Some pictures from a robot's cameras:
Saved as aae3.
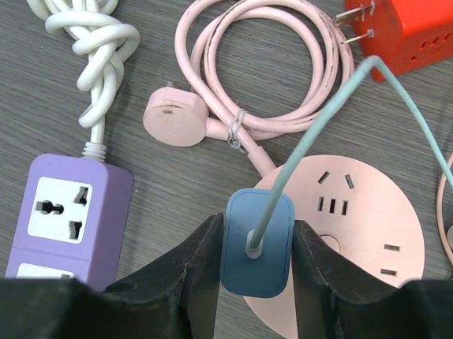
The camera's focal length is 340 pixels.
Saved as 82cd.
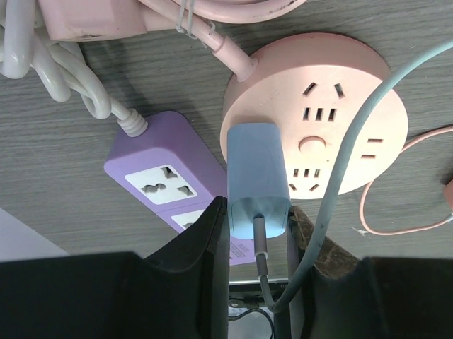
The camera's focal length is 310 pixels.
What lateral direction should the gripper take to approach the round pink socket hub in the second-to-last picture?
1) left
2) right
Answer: 2)
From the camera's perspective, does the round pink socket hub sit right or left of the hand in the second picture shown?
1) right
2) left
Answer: 1)
